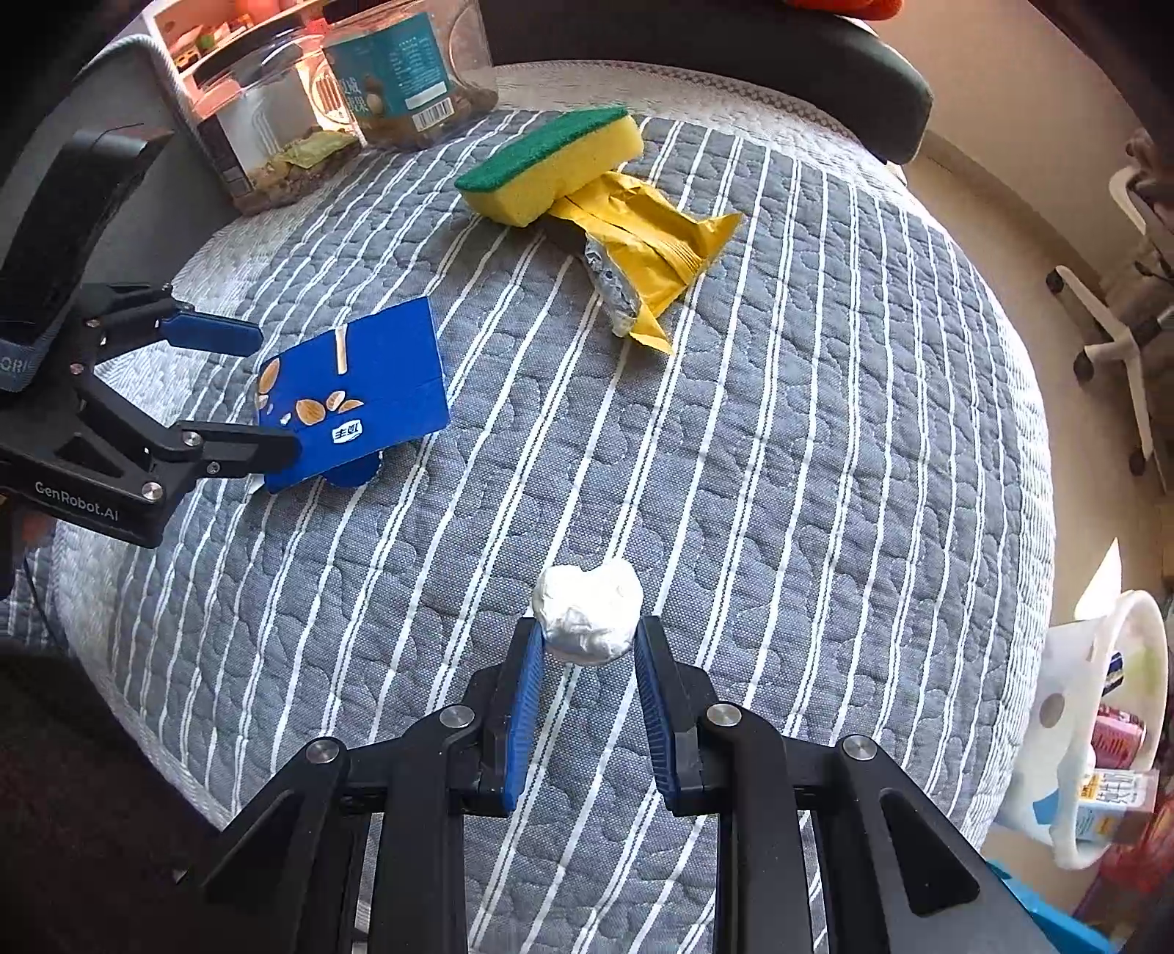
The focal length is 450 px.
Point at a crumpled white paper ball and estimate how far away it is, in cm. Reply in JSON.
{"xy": [585, 611], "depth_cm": 12.9}
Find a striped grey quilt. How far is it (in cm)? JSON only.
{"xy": [808, 441], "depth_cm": 18.4}
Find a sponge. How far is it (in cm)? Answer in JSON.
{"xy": [558, 166], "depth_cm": 17.9}
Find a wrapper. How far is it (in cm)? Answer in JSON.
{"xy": [646, 250], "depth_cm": 19.5}
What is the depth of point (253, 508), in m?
0.180
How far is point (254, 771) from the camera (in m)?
0.147
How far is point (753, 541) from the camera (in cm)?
17.6
